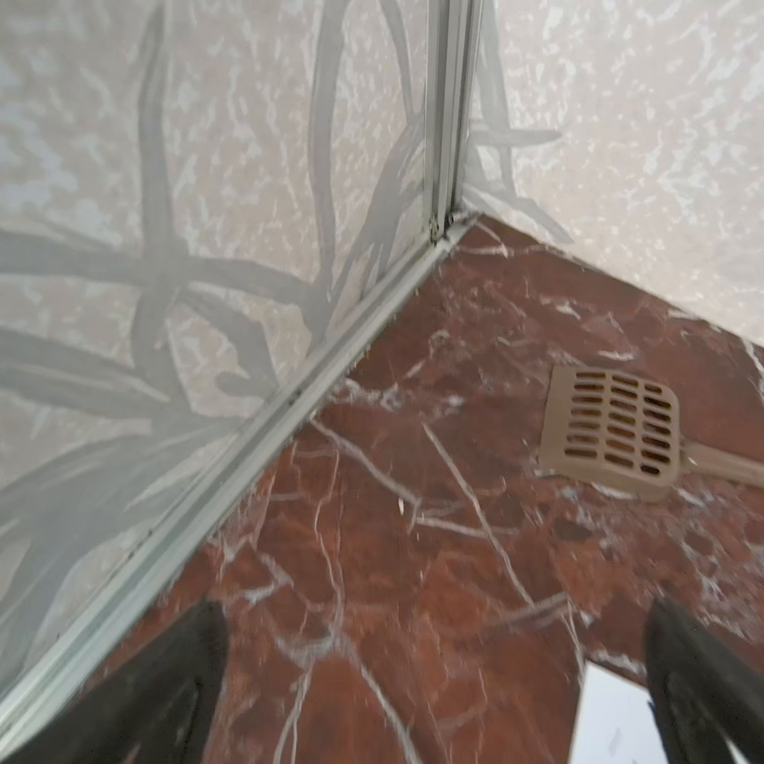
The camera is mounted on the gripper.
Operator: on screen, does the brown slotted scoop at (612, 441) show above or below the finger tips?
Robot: In the photo, the brown slotted scoop at (612, 441) is above the finger tips.
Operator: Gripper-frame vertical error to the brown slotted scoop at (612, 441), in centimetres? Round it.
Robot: The gripper should go 9 centimetres down.
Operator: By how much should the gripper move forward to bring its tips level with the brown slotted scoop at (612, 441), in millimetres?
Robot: Around 197 millimetres forward.
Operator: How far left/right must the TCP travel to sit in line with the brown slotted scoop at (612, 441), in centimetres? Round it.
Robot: Something like 13 centimetres right.
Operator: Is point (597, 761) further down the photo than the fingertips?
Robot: Yes.
